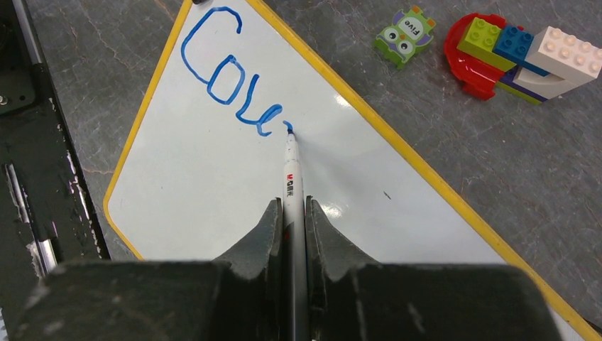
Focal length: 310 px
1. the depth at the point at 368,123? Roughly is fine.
Around 17 cm.
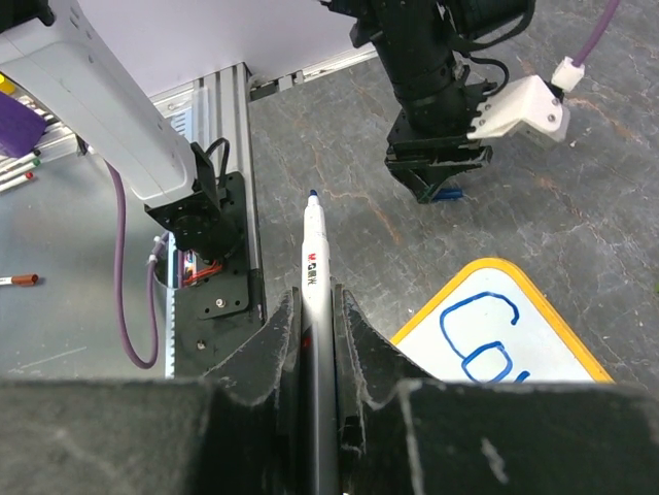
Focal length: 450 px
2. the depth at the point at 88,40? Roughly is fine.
Around 30 cm.
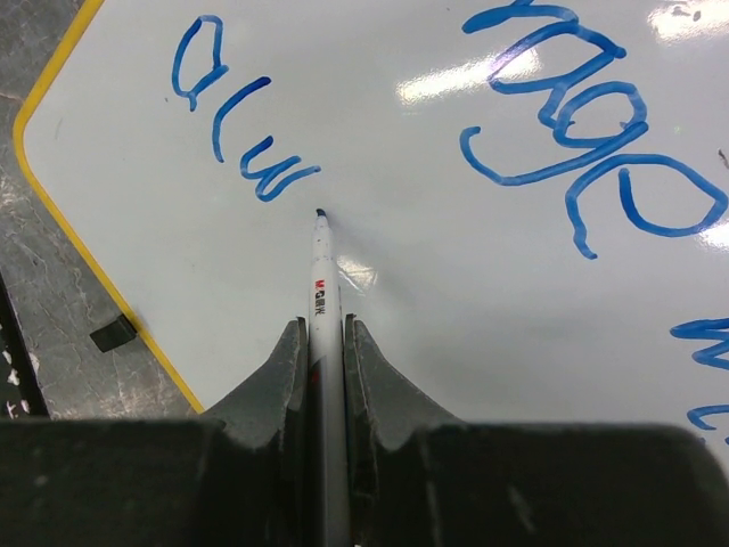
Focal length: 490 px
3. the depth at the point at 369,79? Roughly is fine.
Around 16 cm.
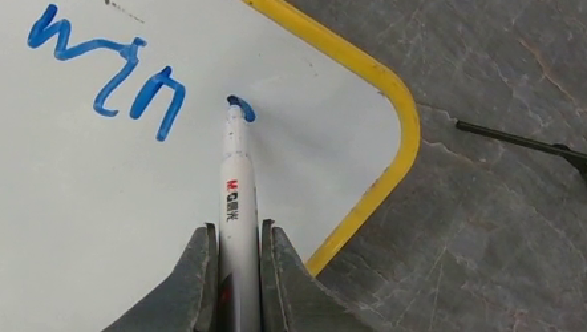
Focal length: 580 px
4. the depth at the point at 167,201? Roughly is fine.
Around 21 cm.
